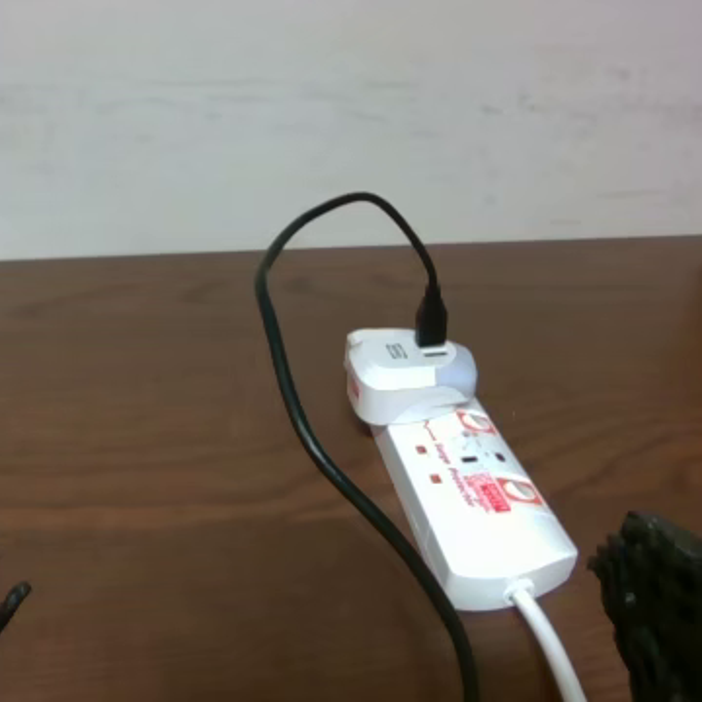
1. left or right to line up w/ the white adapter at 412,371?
right
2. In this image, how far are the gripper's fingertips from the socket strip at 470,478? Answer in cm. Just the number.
24.4
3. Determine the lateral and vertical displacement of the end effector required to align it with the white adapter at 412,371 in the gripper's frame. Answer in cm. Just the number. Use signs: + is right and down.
7.1, 8.4
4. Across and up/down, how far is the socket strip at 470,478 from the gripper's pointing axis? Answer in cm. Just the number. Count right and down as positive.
9.5, 12.0
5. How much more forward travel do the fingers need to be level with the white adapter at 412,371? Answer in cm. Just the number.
23.8
